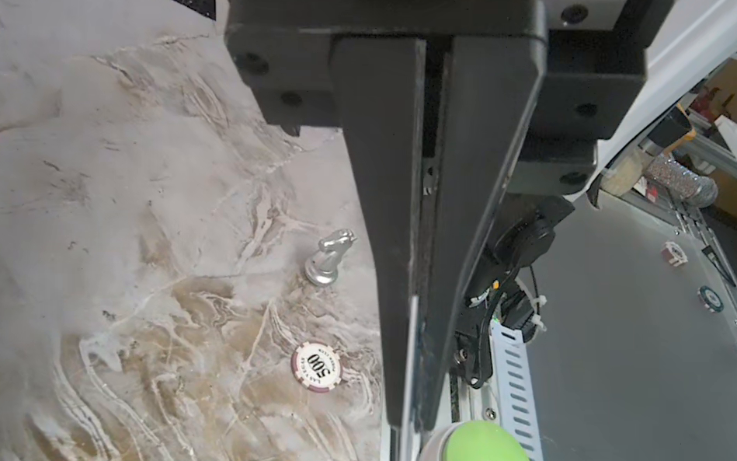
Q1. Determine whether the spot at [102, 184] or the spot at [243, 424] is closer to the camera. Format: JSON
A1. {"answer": "spot at [243, 424]"}

